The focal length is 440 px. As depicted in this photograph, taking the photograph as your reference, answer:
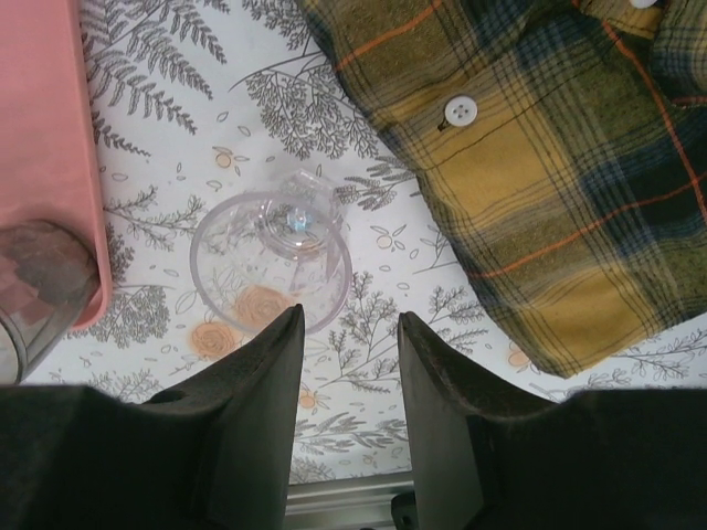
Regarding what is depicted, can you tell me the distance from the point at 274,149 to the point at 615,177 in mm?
157

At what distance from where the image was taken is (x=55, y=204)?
0.772ft

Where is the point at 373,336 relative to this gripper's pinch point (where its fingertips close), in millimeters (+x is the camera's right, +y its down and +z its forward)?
(13, 25, 114)

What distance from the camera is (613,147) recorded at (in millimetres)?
176

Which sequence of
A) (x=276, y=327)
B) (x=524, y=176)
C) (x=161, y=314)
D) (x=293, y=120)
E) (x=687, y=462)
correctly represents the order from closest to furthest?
1. (x=687, y=462)
2. (x=276, y=327)
3. (x=524, y=176)
4. (x=293, y=120)
5. (x=161, y=314)

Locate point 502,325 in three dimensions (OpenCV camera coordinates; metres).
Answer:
(0.077, 0.033, 0.229)

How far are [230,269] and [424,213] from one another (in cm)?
11.4

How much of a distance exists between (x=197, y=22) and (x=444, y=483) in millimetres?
210

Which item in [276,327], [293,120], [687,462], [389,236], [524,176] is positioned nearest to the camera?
[687,462]

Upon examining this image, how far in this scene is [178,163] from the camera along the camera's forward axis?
22.5 cm

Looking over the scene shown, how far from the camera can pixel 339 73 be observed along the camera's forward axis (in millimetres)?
181

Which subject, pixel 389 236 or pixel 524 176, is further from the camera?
pixel 389 236

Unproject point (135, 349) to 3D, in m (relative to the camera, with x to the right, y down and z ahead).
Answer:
(-0.143, 0.056, 0.280)

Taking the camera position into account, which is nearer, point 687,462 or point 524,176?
point 687,462

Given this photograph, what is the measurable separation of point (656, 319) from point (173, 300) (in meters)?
0.264

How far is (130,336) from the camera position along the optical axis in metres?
0.276

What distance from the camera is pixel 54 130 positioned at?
217 mm

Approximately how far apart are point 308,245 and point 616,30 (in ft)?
0.540

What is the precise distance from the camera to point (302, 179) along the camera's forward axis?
224 mm

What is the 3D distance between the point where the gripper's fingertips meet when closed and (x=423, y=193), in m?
0.093

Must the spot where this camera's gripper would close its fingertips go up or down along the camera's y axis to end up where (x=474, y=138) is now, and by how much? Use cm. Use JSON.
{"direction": "up", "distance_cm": 7.0}

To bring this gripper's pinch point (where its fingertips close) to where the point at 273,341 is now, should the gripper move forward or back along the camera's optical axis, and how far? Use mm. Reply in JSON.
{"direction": "back", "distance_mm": 40}

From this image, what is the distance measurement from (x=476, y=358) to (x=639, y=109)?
0.519 feet

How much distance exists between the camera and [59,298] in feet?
0.687

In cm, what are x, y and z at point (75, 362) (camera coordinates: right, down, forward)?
(-18.8, 6.7, 28.8)

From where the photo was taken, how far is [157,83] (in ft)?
0.682

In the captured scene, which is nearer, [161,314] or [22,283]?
[22,283]
